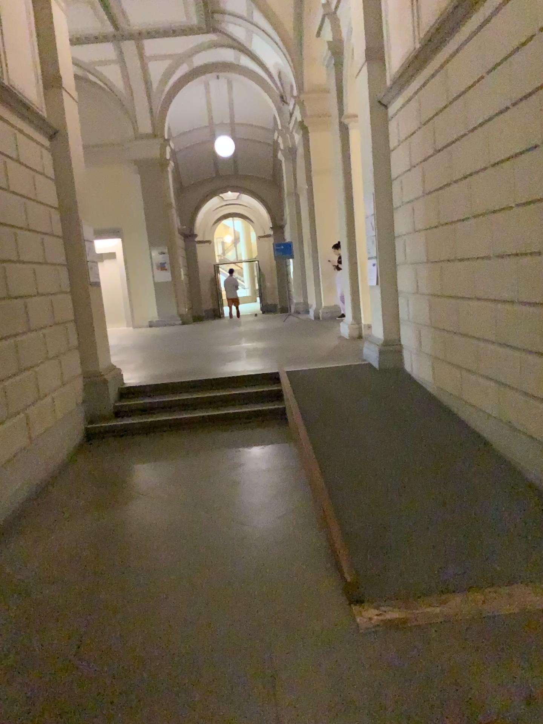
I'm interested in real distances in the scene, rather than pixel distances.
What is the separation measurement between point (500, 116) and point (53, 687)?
12.1 ft

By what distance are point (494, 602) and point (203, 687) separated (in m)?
1.26

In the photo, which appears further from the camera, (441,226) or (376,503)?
(441,226)

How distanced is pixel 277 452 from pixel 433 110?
9.88 feet

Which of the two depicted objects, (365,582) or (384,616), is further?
(365,582)

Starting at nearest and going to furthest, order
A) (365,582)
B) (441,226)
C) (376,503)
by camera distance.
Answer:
1. (365,582)
2. (376,503)
3. (441,226)

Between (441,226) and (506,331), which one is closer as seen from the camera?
(506,331)

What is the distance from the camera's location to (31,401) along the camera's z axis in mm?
4656

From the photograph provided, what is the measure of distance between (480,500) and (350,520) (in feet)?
2.52

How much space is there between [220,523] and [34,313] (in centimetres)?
240

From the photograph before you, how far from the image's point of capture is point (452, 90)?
4.30 meters

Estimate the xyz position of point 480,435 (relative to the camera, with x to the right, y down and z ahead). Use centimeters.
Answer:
(150, 55, 434)

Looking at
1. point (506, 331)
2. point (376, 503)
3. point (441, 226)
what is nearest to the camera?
point (376, 503)

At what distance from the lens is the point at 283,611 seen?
2660 mm

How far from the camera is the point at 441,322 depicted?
4984 mm

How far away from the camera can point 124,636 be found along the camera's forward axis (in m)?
2.57

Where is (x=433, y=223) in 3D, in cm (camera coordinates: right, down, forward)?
(131, -112, 494)

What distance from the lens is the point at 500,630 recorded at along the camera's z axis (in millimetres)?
2387

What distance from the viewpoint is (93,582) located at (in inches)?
121

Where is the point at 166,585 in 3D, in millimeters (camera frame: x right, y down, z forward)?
(-521, 1112, 2965)

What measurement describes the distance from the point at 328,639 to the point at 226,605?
535 mm

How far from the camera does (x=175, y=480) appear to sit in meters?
4.51

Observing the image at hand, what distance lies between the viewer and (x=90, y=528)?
377cm
